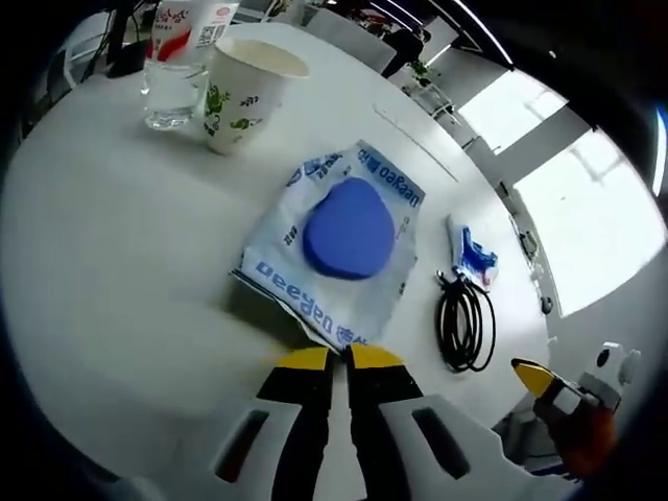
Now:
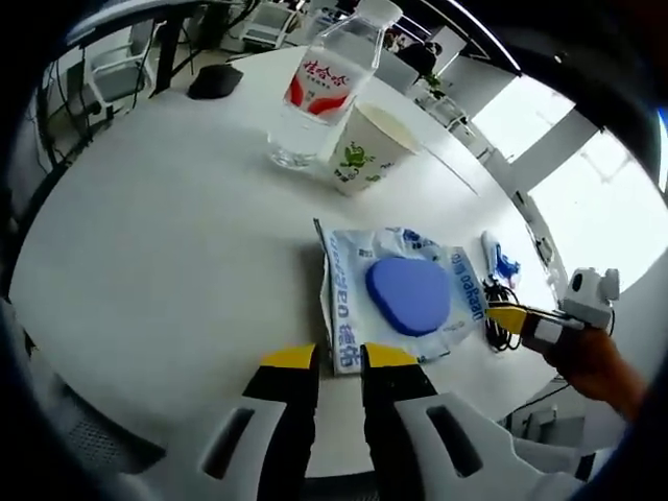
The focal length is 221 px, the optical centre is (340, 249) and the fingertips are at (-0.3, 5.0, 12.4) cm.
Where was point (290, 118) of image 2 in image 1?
[150, 73]
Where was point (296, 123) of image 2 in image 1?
[155, 77]
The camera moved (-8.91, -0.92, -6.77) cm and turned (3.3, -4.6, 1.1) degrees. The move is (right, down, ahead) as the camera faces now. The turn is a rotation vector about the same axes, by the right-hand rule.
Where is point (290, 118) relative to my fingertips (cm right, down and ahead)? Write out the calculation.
Match in image 1: (150, 73)
Lens distortion: too large to triangulate
Depth ≈ 15.2 cm
Right of the camera ≈ -4.0 cm
Down from the camera ≈ -10.5 cm
Offset = (right, down, depth) − fingertips = (-4.0, -10.5, 15.2) − (-0.3, 5.0, 12.4) = (-3.7, -15.5, 2.8) cm
Between the fingers? no
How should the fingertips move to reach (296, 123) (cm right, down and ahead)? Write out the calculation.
Match in image 1: (155, 77)
Lens distortion: too large to triangulate
Depth ≈ 15.5 cm
Right of the camera ≈ -3.5 cm
Down from the camera ≈ -10.1 cm
Offset = (right, down, depth) − fingertips = (-3.5, -10.1, 15.5) − (-0.3, 5.0, 12.4) = (-3.2, -15.1, 3.1) cm
Between the fingers? no
